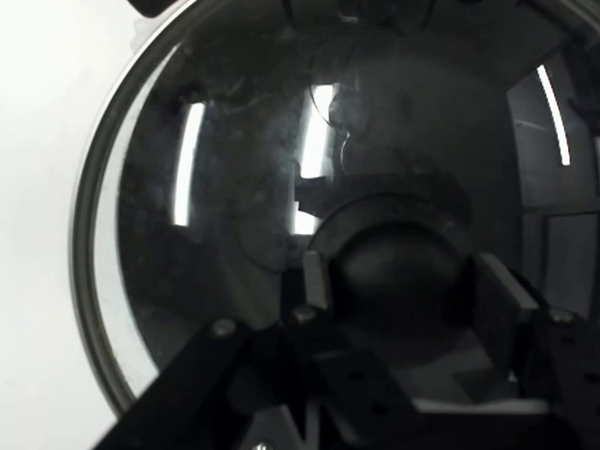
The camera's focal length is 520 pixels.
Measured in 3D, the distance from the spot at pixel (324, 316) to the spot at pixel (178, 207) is 10.9 cm.
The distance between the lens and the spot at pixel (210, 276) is 21.6 cm.
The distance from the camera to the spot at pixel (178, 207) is 21.5 cm.
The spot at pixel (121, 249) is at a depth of 21.9 cm.
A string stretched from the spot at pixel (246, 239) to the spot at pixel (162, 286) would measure 4.2 cm.
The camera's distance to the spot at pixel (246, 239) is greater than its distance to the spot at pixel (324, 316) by 8.6 cm.
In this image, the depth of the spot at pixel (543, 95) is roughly 20.2 cm.
